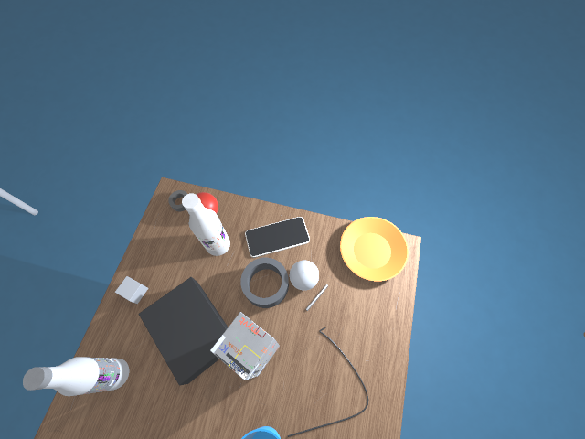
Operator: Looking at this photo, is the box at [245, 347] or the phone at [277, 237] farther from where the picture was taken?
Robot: the phone
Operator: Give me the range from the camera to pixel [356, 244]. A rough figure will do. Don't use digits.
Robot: seventy-nine centimetres
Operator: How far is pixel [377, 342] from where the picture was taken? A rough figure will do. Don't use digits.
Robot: seventy centimetres
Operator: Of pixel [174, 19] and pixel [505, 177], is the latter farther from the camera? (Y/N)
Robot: N
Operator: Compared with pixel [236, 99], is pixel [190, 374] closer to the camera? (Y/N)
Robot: Y
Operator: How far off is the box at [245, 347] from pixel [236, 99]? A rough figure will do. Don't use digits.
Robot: one hundred seventy-five centimetres
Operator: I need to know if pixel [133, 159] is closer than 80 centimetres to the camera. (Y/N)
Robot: N
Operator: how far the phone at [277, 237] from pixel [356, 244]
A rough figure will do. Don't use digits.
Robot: nineteen centimetres
